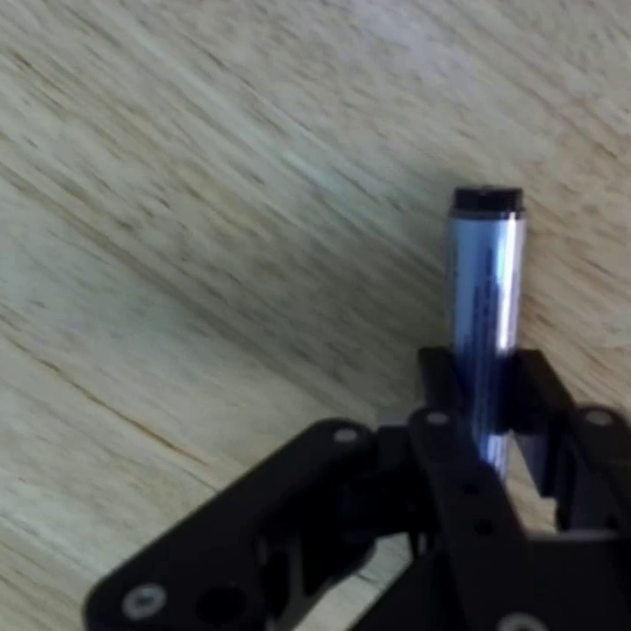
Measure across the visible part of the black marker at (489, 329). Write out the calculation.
Actual span ≈ 1.6 cm
Edges: (451, 327), (517, 331)
Span in the image = √((517 - 451)² + (331 - 327)²) = 66 px
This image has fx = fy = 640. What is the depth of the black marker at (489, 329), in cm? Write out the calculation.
Depth = focal length × actual span / span in the image = 640 × 1.6 / 66 = 15.5 cm
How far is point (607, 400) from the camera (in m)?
0.180
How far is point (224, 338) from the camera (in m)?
0.180
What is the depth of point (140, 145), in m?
0.167
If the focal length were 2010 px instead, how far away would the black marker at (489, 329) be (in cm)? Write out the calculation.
Depth = focal length × actual span / span in the image = 2010 × 1.6 / 66 = 48.7 cm
